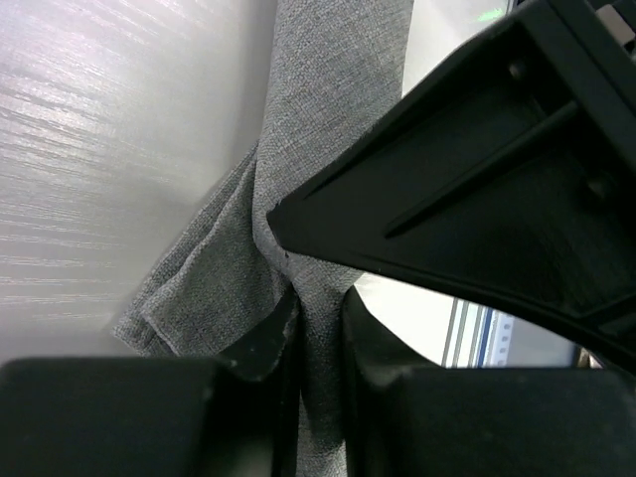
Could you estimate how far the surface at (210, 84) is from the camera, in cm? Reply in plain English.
The camera is separated from the surface at (210, 84) by 12.0 cm.
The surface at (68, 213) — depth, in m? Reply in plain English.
The surface at (68, 213) lies at roughly 0.096 m from the camera.
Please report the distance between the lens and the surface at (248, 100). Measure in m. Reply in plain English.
The z-distance from the camera to the surface at (248, 100) is 0.131 m.
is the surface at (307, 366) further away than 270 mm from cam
No.
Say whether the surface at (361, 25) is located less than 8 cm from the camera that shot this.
No.
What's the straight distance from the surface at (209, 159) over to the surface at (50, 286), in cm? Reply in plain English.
The surface at (209, 159) and the surface at (50, 286) sit about 5.6 cm from each other.
